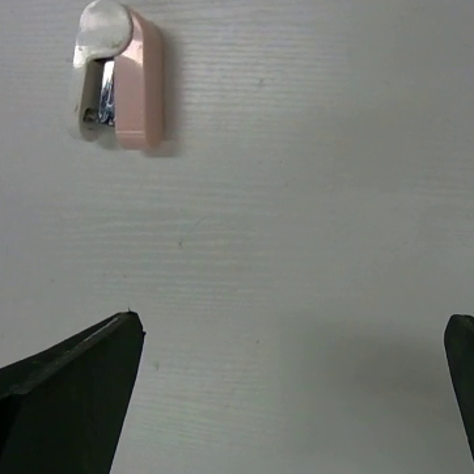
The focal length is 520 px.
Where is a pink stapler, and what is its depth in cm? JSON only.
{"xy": [118, 53], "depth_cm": 23.2}
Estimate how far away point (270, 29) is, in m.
0.243
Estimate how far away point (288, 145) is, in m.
0.249
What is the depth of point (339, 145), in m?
0.245
